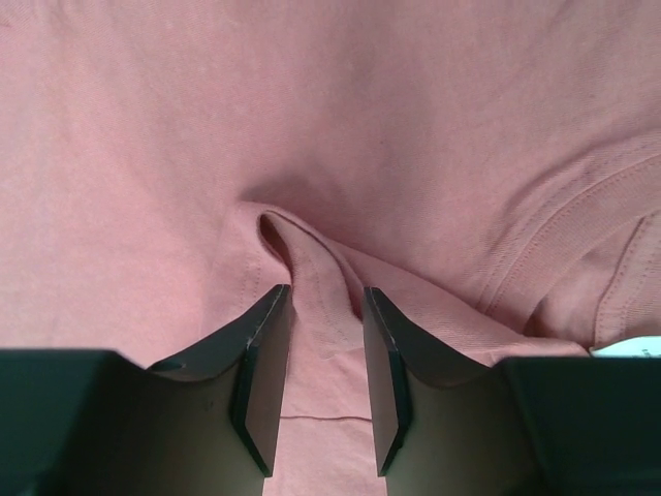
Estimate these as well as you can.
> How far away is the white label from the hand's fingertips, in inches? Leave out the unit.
4.9
